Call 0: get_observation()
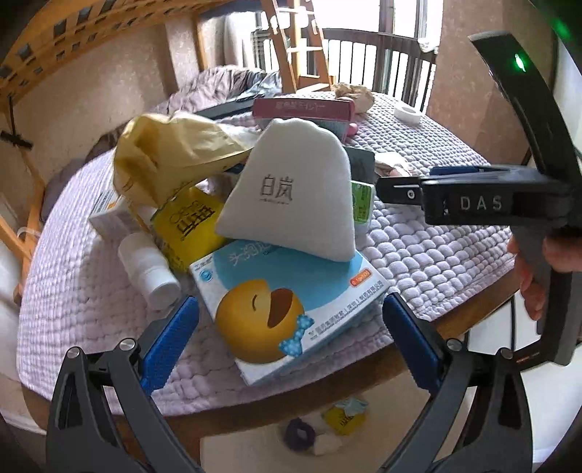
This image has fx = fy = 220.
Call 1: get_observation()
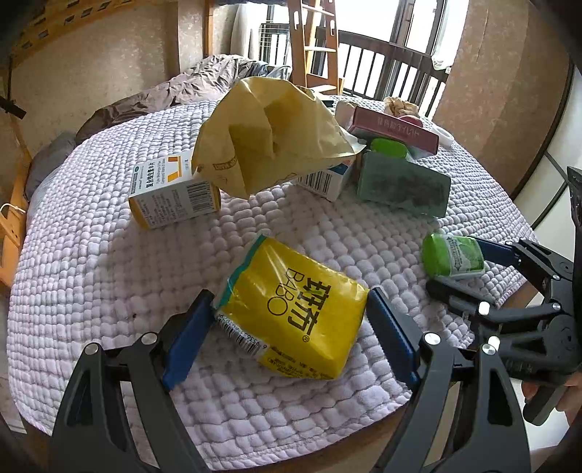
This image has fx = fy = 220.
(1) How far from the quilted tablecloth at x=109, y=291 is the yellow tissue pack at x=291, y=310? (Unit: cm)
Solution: Just about 10.7 centimeters.
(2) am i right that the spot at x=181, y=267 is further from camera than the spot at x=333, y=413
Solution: yes
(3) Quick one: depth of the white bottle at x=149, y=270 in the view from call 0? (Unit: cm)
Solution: Around 12.0 centimeters.
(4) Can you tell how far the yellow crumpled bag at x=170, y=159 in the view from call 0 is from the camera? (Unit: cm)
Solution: 11.9 centimeters from the camera.
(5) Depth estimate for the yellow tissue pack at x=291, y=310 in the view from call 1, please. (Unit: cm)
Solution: 8.5 centimeters, roughly.
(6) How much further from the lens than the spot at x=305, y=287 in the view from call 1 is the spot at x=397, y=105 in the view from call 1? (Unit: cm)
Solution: About 17.0 centimeters further away.
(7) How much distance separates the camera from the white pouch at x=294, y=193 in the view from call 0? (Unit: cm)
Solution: 10.6 centimeters from the camera.
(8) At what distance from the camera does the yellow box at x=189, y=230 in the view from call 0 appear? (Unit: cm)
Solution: Roughly 14.3 centimeters.
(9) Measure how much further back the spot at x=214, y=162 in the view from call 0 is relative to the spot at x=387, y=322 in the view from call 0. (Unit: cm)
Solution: The spot at x=214, y=162 in the view from call 0 sits 4.1 centimeters further back.
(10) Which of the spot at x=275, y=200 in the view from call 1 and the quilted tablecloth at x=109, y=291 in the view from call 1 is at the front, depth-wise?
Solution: The quilted tablecloth at x=109, y=291 in the view from call 1, by the look of it.
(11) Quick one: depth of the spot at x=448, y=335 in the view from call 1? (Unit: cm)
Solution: Roughly 10.0 centimeters.
